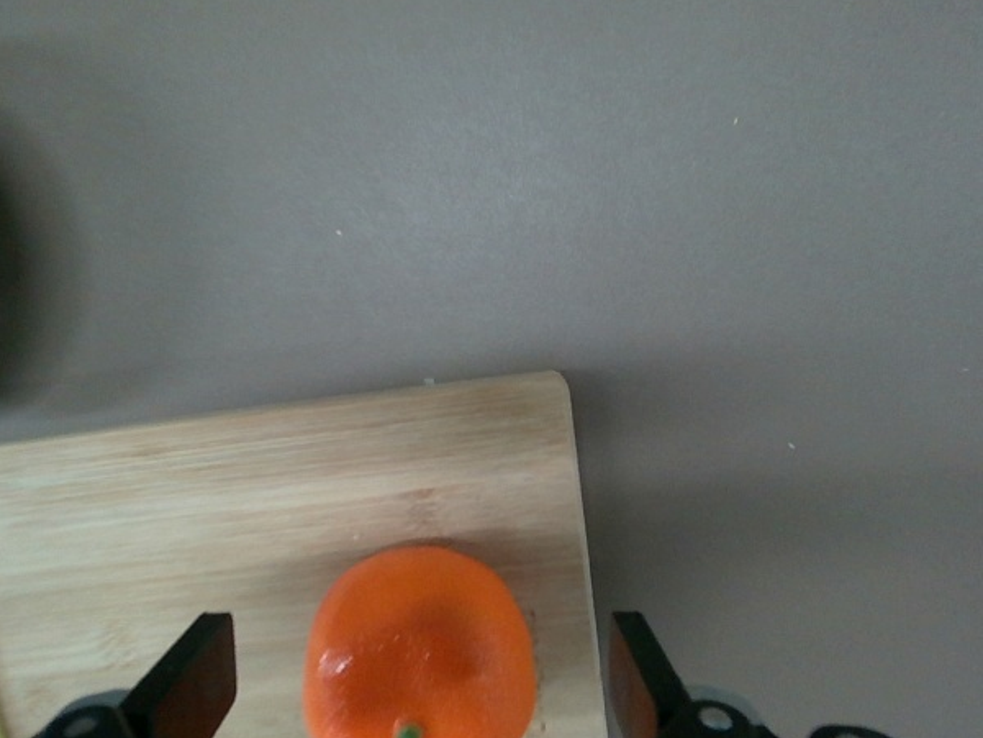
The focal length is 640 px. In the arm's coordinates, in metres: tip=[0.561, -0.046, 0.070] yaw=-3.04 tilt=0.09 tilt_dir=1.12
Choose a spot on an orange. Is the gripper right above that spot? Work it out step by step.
Orange: pixel (420, 665)
Going straight down, the gripper lands at: (436, 568)
Gap right in the image ≈ -0.004 m
Gap up in the image ≈ -0.020 m
Image right, in the arm's axes = (cos(yaw), sin(yaw)) = (cos(-3.04), sin(-3.04)) = (-0.995, -0.101)
Image up, in the arm's axes = (-sin(yaw), cos(yaw)) = (0.101, -0.995)
Move = gap right · image right + gap up · image up = -0.004 · (-0.995, -0.101) + (-0.020) · (0.101, -0.995) = (0.002, 0.020) m
Target = tip + move = (0.561, -0.046) + (0.002, 0.020) = (0.563, -0.026) m
Distance to move = √(0.002² + 0.020²) = 0.02010 m
Lined up (within 0.02 m)? 0.02010 ≥ 0.02, so no
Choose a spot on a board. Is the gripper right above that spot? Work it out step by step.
Board: pixel (107, 535)
Going straight down, the gripper lands at: (436, 568)
Gap right in the image ≈ -0.125 m
Gap up in the image ≈ -0.001 m
Image right, in the arm's axes = (cos(yaw), sin(yaw)) = (cos(-3.04), sin(-3.04)) = (-0.995, -0.101)
Image up, in the arm's axes = (-sin(yaw), cos(yaw)) = (0.101, -0.995)
Move = gap right · image right + gap up · image up = -0.125 · (-0.995, -0.101) + (-0.001) · (0.101, -0.995) = (0.124, 0.014) m
Target = tip + move = (0.561, -0.046) + (0.124, 0.014) = (0.685, -0.032) m
Distance to move = √(0.124² + 0.014²) = 0.125 m
Lined up (within 0.02 m)? 0.125 ≥ 0.02, so no
